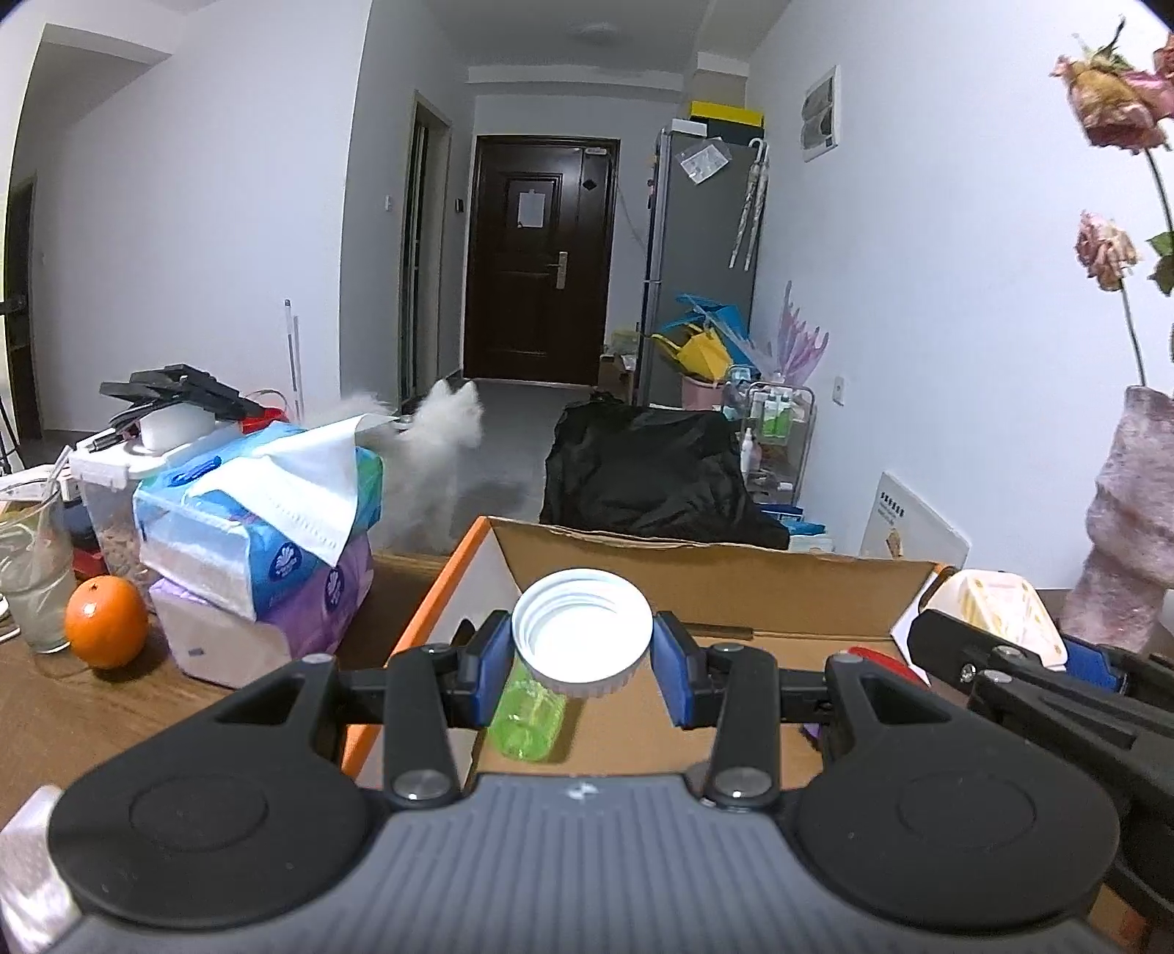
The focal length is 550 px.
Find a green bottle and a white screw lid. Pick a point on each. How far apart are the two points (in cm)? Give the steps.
Green bottle: at (530, 716), depth ≈ 25.1 cm
White screw lid: at (581, 632), depth ≈ 14.8 cm
Offset in the image plane ≈ 7.6 cm
Depth offset = 25.1 - 14.8 = 10.3 cm
Total distance = √(offset in the image plane² + depth offset²) = √(7.6² + 10.3²) = 12.8 cm
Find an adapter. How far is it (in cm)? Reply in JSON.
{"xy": [994, 606], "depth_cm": 12.8}
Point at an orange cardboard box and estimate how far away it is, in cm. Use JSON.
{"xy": [704, 580], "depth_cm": 35.7}
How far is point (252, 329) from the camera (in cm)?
227.1
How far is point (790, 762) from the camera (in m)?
0.259
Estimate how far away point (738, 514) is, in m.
1.304
